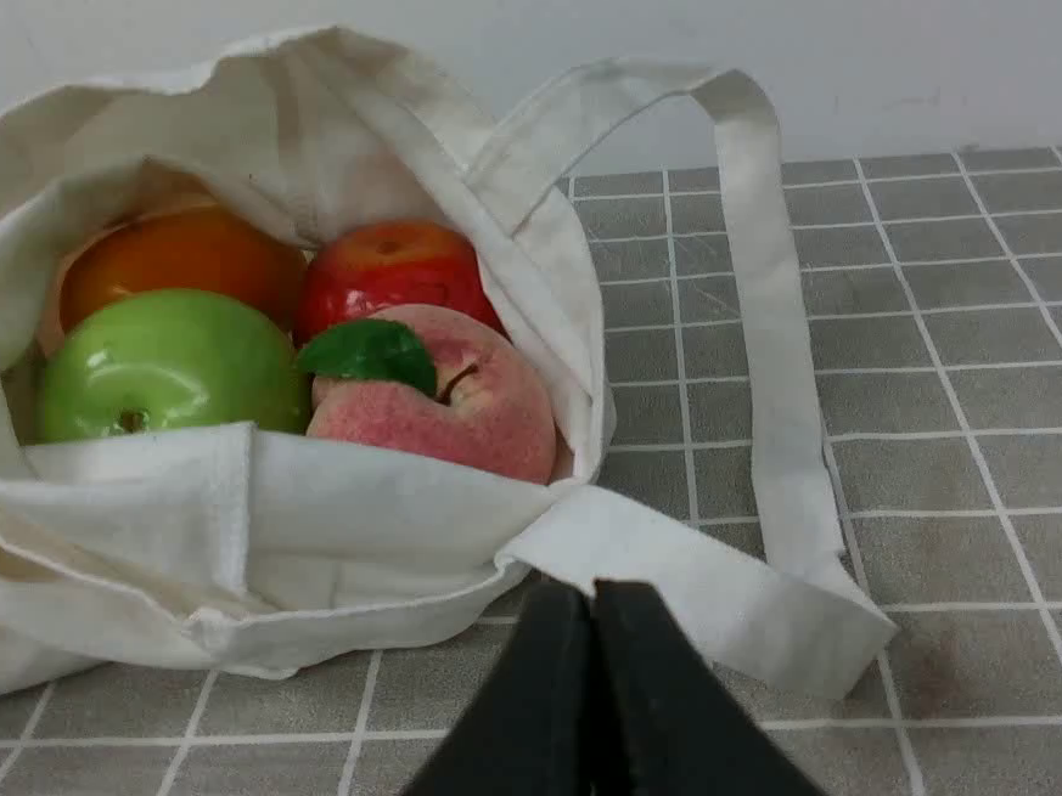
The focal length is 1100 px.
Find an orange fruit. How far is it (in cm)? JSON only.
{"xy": [180, 255], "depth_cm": 32.8}
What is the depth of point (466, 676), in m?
0.30
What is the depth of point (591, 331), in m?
0.29
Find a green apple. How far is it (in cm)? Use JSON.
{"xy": [167, 368], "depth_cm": 28.0}
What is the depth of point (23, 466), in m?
0.26
